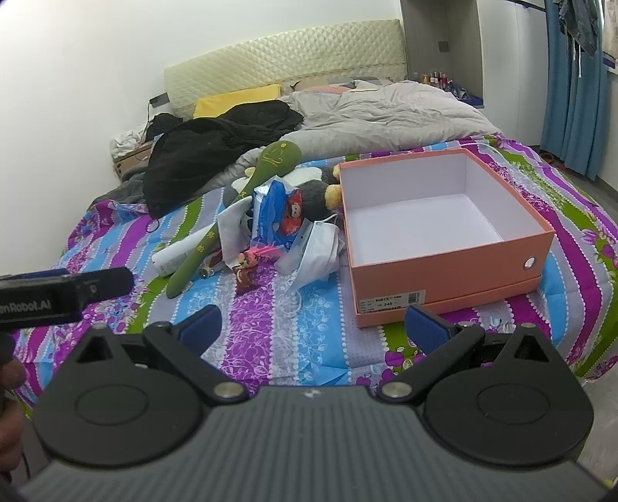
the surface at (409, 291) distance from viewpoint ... 35.9 cm
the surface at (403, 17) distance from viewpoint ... 158.0 cm
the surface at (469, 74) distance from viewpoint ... 162.8 cm
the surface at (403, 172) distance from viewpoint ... 60.8 cm
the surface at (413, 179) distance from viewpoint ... 61.7 cm
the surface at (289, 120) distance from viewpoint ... 108.4 cm
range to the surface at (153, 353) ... 7.1 cm
